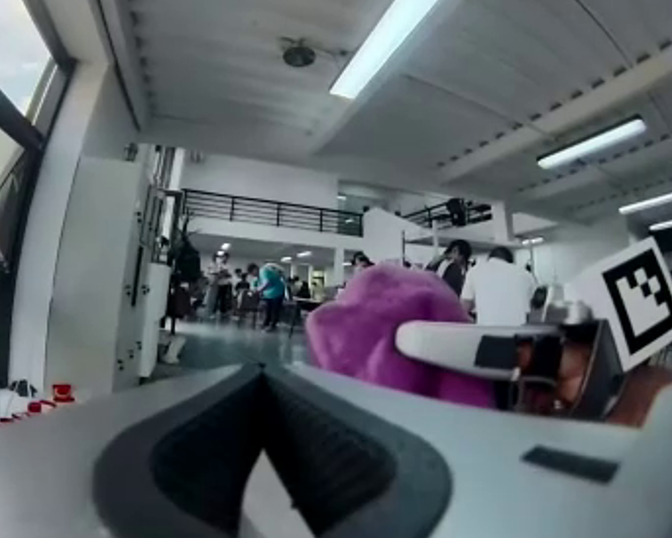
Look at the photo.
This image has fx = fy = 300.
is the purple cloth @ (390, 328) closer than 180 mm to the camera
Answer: No
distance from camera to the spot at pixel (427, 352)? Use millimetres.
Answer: 205 mm
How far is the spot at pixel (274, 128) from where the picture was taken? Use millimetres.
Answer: 2959 mm
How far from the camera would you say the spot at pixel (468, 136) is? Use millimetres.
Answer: 3134 mm
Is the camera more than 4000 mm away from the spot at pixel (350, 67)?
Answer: No
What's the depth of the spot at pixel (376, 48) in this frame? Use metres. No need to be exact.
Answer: 1.42 m
